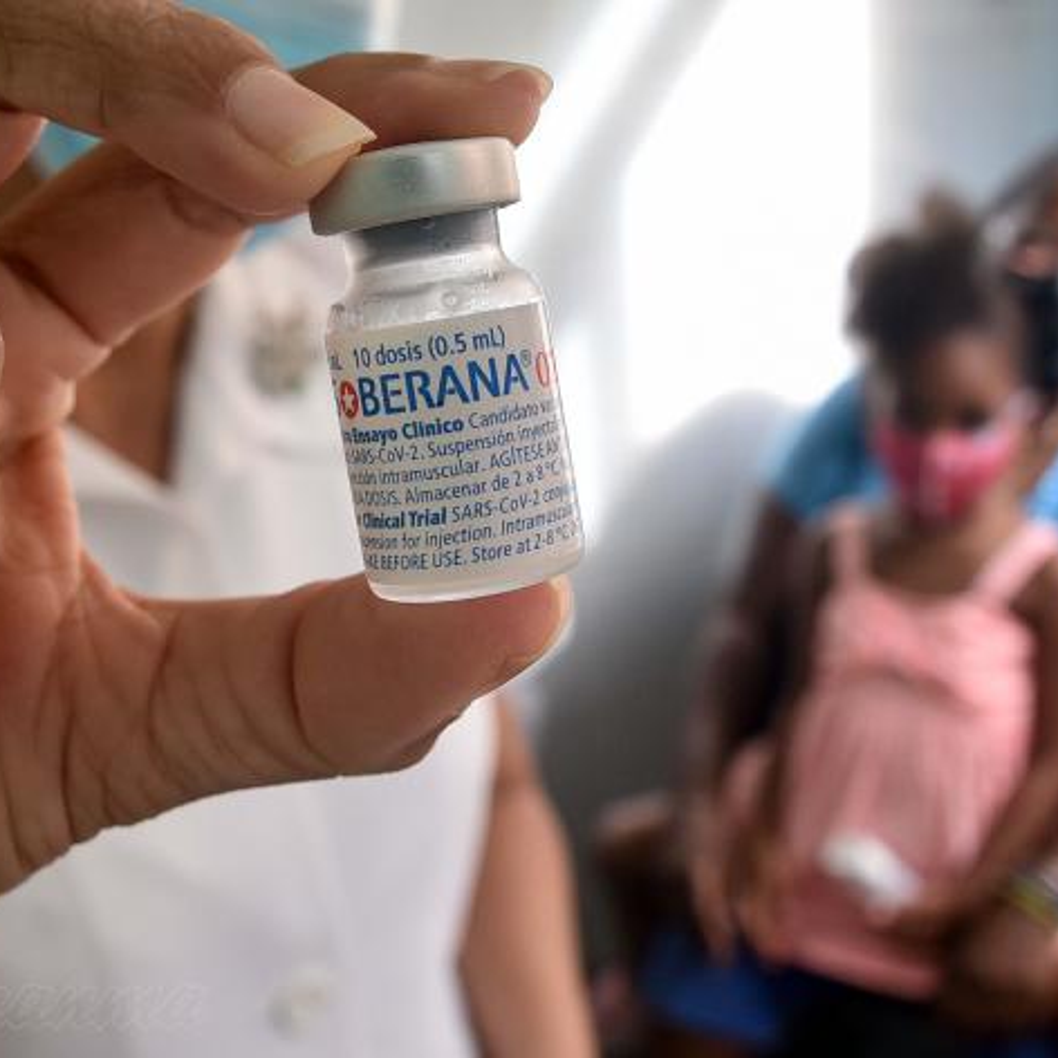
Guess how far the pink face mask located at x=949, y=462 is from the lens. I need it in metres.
Approximately 1.746 m
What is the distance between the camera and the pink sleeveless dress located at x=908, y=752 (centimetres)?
Approximately 178.6 cm
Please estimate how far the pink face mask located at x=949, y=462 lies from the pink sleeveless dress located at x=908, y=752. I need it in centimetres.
Approximately 24.1 cm
